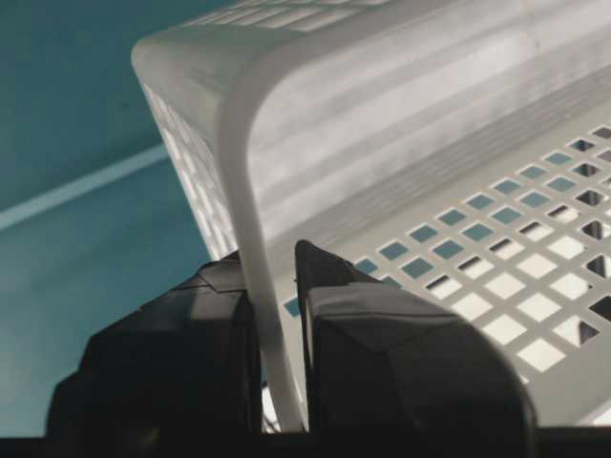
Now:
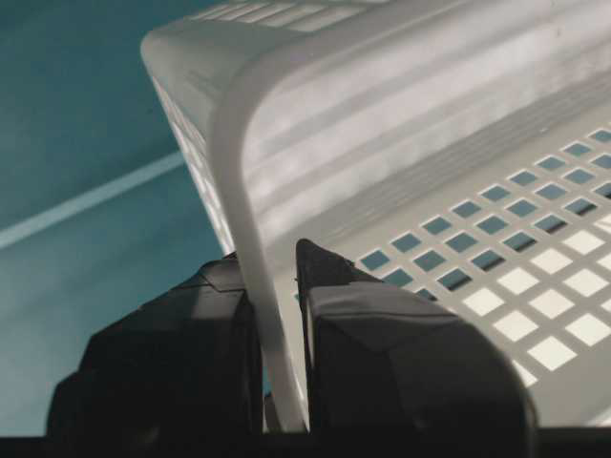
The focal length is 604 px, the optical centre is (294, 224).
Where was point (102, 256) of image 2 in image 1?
[73, 254]
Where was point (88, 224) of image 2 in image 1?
[59, 221]
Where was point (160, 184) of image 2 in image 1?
[135, 180]
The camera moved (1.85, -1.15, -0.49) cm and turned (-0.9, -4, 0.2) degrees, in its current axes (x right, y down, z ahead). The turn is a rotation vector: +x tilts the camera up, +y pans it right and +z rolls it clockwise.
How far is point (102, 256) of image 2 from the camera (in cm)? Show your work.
In image 1: (73, 254)
Lens distortion: small
Corrected for the turn = (73, 254) rotated by (0.9, 4, -0.2) degrees = (120, 245)
Disparity in x = 120 - 102 = 18 px
Pixels from centre = 120 - 294 = -174 px
Depth = (focal length · move right - pixels from centre · move ahead) / disparity = (604 · 1.85 - (-174) · (-0.49)) / 18 = (1117.4 - 85.26) / 18 = 1032.14 / 18 = 57.3 cm
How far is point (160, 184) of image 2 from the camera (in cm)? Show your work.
In image 1: (135, 180)
Lens distortion: small
Corrected for the turn = (135, 180) rotated by (0.9, 4, -0.2) degrees = (179, 172)
Disparity in x = 179 - 160 = 19 px
Pixels from centre = 179 - 294 = -115 px
Depth = (focal length · move right - pixels from centre · move ahead) / disparity = (604 · 1.85 - (-115) · (-0.49)) / 19 = (1117.4 - 56.35) / 19 = 1061.05 / 19 = 55.8 cm
